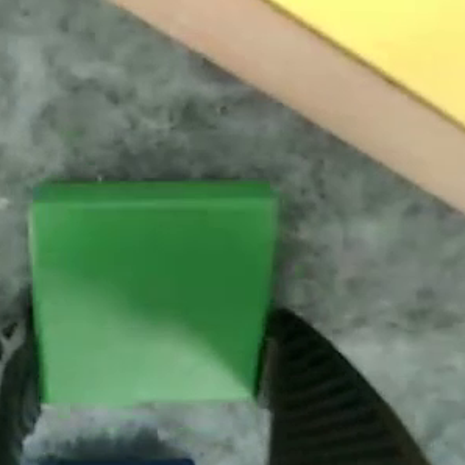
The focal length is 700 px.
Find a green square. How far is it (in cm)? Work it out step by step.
Location: (152, 272)
Edges: (33, 294), (269, 294)
Apparent size = 269 - 33 = 236 px
Real size ~ 3.6 cm
Distance = focal length * real size / apparent size = 700 * 3.6 / 236 = 10.7 cm
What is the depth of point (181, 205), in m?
0.101
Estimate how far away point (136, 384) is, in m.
0.115
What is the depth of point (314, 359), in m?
0.105
